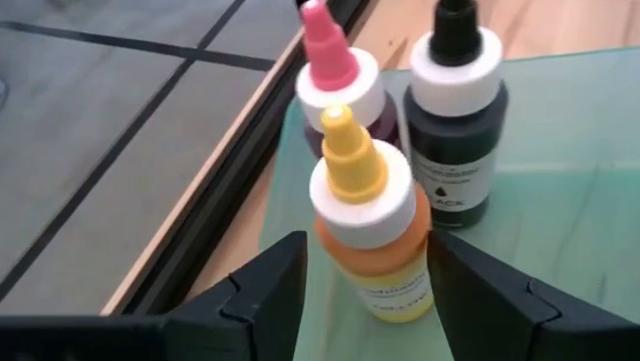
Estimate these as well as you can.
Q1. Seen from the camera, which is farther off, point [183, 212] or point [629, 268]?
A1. point [183, 212]

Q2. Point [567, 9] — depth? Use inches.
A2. 8.9 inches

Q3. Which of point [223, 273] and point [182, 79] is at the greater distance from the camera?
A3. point [182, 79]

